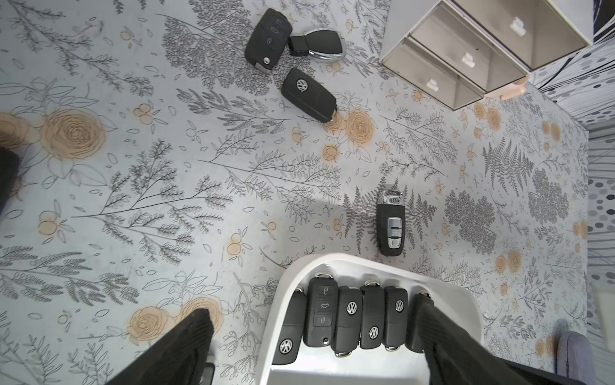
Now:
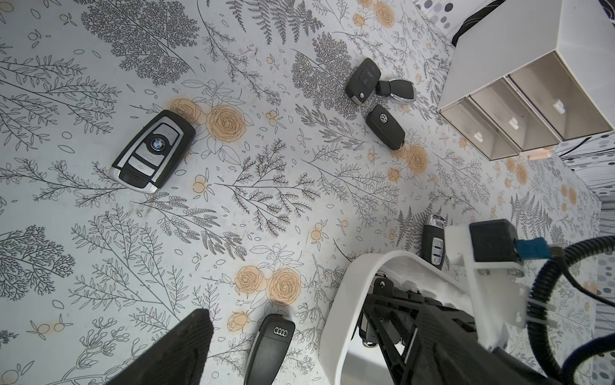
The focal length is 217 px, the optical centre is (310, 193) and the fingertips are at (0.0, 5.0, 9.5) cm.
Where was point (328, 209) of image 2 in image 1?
[246, 213]
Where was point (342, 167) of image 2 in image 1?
[259, 157]
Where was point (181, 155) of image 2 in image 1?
[8, 191]
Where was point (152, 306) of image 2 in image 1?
out of view
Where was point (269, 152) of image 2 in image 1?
[147, 159]
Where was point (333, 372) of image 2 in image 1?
out of view
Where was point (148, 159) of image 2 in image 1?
out of view
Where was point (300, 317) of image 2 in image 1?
[228, 349]
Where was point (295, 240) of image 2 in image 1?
[206, 261]
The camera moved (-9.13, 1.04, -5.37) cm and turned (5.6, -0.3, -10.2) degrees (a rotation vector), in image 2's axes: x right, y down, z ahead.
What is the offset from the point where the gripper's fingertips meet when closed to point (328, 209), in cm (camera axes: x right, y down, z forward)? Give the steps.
Same point in image 1: (246, 213)
Lens distortion: small
Corrected for the turn = (246, 213) rotated by (-5.6, 0.3, 10.2) degrees = (242, 223)
Disparity in x = 242 - 328 = -86 px
Pixels from centre = 242 - 310 = -68 px
Depth = (focal length * move right - pixels from centre * move ahead) / disparity = (217 * (-9.13) - (-68) * (-5.37)) / (-86) = (-1981.21 - 365.16) / (-86) = -2346.37 / (-86) = 27.3 cm
Right of the camera: about 2.2 cm
Down from the camera: about 1.8 cm
From the fingertips = (right, down, depth) - fingertips = (2.2, 1.8, 27.3) - (0.0, 5.0, 9.5) = (2.2, -3.2, 17.8) cm
Between the fingers? no
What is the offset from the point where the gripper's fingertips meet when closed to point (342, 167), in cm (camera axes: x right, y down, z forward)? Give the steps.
Same point in image 1: (259, 157)
Lens distortion: small
Corrected for the turn = (259, 157) rotated by (-5.6, 0.3, 10.2) degrees = (266, 170)
Disparity in x = 266 - 342 = -76 px
Pixels from centre = 266 - 310 = -44 px
Depth = (focal length * move right - pixels from centre * move ahead) / disparity = (217 * (-9.13) - (-44) * (-5.37)) / (-76) = (-1981.21 - 236.28) / (-76) = -2217.49 / (-76) = 29.2 cm
Right of the camera: about 4.3 cm
Down from the camera: about -3.3 cm
From the fingertips = (right, down, depth) - fingertips = (4.3, -3.3, 29.2) - (0.0, 5.0, 9.5) = (4.3, -8.3, 19.7) cm
Between the fingers? no
